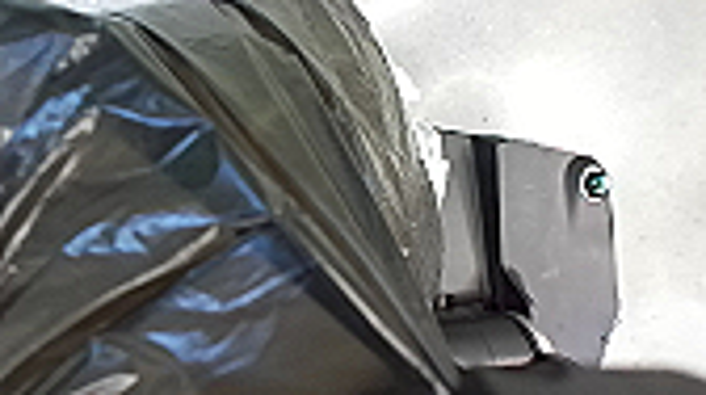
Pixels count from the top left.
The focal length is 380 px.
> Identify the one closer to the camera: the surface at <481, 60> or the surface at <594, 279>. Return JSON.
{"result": "surface at <594, 279>"}
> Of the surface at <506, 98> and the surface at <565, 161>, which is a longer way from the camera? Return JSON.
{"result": "surface at <506, 98>"}
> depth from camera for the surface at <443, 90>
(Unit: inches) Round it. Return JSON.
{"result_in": 35}
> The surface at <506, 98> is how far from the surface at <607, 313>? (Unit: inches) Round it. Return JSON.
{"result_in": 21}
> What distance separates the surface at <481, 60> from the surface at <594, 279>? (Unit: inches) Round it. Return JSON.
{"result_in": 21}
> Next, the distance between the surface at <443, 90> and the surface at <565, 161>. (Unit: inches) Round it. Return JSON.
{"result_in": 15}
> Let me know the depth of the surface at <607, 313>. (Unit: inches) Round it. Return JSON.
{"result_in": 23}
